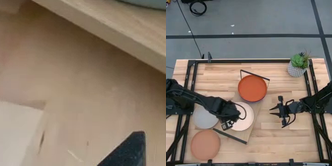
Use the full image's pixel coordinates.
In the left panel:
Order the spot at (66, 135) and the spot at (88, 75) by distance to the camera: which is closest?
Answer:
the spot at (66, 135)
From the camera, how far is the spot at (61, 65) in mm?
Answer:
about 231 mm
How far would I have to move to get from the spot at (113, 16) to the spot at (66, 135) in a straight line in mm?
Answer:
about 74 mm
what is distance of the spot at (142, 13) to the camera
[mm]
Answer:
about 198 mm
